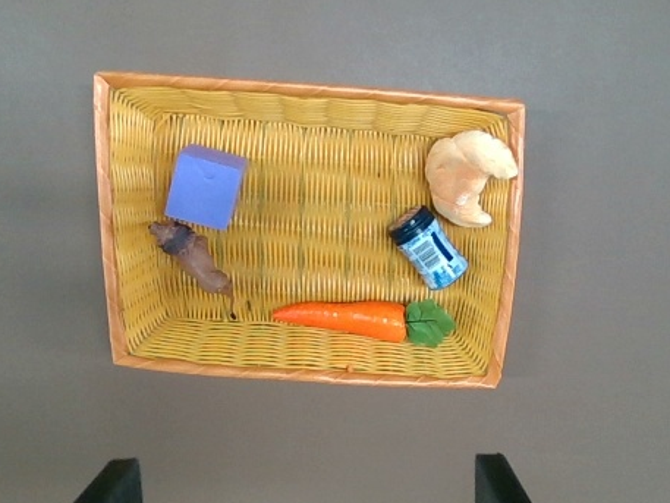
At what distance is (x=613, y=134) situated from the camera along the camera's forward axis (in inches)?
22.81

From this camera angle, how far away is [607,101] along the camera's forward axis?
57.3cm

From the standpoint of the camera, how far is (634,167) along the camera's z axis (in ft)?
1.923

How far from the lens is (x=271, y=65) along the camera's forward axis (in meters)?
0.570

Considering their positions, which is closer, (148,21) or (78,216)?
(148,21)

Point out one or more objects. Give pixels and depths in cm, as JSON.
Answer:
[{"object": "yellow tray", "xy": [302, 100], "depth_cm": 52.1}]

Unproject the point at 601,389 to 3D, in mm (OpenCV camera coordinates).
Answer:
(304, 157, 635)

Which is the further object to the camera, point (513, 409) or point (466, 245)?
point (513, 409)

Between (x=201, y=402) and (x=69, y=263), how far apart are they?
0.208 m

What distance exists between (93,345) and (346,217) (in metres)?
0.313

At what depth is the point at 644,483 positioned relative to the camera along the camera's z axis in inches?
25.86

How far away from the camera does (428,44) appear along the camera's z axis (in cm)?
56.5

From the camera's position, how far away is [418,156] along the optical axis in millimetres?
582

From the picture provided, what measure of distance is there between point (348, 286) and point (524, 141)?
231mm

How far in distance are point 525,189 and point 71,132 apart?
1.555ft

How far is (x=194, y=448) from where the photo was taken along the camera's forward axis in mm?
648

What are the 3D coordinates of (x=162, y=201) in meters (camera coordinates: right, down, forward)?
(-0.177, -0.051, 0.584)

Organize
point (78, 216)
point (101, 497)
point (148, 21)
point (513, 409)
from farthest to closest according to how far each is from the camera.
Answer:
point (513, 409)
point (78, 216)
point (148, 21)
point (101, 497)
